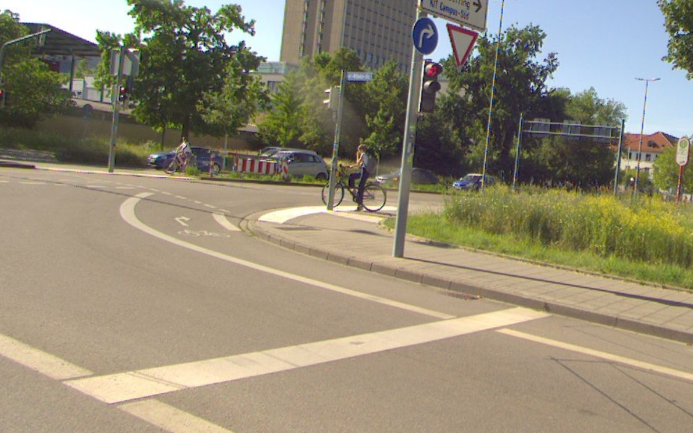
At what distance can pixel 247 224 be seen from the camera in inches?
634

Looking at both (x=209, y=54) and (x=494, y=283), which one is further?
(x=209, y=54)

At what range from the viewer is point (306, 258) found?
1223 centimetres

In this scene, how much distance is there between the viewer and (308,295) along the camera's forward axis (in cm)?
899

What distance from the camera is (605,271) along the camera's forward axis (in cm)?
1203

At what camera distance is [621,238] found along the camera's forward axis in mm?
13489

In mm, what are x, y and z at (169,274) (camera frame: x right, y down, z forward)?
(-2073, 662, 9470)

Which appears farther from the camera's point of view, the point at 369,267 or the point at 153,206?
the point at 153,206

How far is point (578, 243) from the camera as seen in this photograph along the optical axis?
14.0m

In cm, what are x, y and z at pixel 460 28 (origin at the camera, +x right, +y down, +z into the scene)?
(193, -306, 1225)

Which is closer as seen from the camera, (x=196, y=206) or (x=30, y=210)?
(x=30, y=210)

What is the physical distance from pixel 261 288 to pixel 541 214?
7652mm

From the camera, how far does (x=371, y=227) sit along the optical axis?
16487mm

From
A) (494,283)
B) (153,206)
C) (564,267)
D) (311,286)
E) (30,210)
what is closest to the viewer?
(311,286)

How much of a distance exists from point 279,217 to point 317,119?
170ft

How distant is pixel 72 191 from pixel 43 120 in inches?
1776

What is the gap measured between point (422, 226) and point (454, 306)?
22.2ft

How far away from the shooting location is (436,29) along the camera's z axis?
12.1 metres

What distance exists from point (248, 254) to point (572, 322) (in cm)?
536

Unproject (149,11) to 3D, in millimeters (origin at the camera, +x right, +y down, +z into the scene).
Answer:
(-13021, -13444, 53021)

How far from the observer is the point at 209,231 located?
14.5m

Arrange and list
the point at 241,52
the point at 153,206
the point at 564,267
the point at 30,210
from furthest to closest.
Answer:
the point at 241,52, the point at 153,206, the point at 30,210, the point at 564,267

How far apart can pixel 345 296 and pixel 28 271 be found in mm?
3388
